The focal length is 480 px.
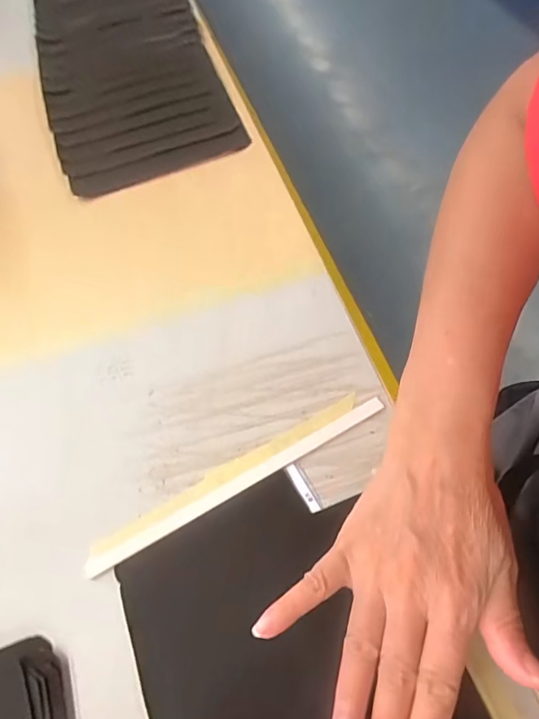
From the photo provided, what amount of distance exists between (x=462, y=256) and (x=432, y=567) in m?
0.18

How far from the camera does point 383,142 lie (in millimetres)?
1846

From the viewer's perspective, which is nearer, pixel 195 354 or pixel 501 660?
pixel 501 660

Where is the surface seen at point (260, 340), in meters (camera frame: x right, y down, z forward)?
(-0.005, -0.011, 0.372)

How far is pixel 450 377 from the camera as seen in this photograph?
0.26 metres

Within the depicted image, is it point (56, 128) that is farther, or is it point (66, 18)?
point (66, 18)

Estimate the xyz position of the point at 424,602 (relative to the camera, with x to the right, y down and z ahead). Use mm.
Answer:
(76, 120, 215)

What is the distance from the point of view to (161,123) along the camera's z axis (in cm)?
50.5

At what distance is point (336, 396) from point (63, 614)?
8.76 inches

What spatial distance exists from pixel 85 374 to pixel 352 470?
21.4 centimetres

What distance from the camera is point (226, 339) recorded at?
37.8 cm

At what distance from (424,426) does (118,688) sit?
22.8 centimetres

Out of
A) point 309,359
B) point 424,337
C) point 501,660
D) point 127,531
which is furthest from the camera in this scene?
point 309,359

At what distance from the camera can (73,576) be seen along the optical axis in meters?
0.30

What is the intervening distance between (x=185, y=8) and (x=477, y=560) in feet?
2.11

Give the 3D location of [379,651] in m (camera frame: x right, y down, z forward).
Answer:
(0.056, 0.151, 0.224)

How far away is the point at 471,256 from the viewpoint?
0.29 m

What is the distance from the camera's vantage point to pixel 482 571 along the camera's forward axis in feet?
0.70

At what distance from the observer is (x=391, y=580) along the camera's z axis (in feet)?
0.73

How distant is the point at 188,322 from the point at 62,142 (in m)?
0.25

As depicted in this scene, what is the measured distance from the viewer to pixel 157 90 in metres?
0.52

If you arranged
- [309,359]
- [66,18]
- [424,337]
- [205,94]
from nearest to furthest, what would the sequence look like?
[424,337] → [309,359] → [205,94] → [66,18]
